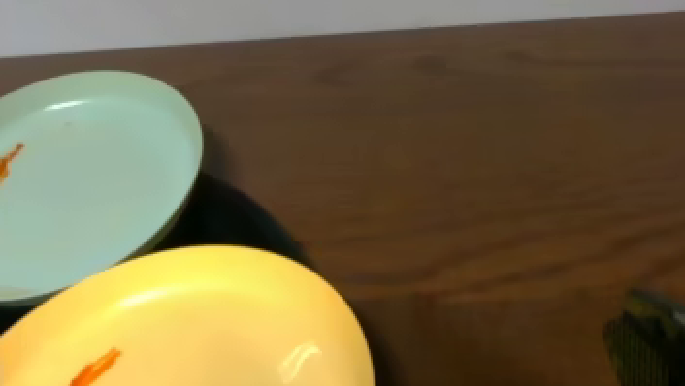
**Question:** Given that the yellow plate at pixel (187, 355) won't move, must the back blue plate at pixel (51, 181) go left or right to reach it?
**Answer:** Right

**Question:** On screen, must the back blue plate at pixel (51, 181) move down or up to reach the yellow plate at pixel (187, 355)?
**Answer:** Down

